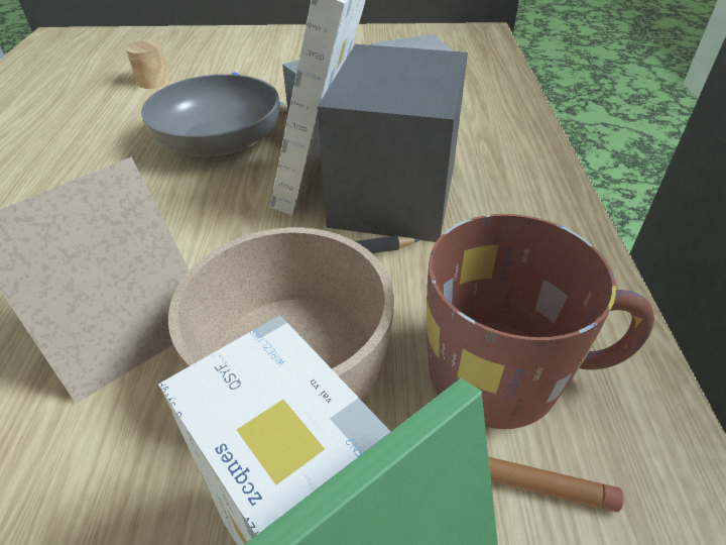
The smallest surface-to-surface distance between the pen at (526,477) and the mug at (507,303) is 0.02m.
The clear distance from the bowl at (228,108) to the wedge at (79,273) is 0.13m.
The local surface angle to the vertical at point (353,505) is 17 deg.
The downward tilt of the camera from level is 44 deg.
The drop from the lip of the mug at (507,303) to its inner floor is 0.08m.
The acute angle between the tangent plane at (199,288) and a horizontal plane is 87 deg.
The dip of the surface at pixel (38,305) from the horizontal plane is 63 deg.
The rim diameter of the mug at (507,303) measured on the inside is 0.08m.
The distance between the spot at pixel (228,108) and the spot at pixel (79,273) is 0.29m.
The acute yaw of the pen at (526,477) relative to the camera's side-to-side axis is 15 deg.
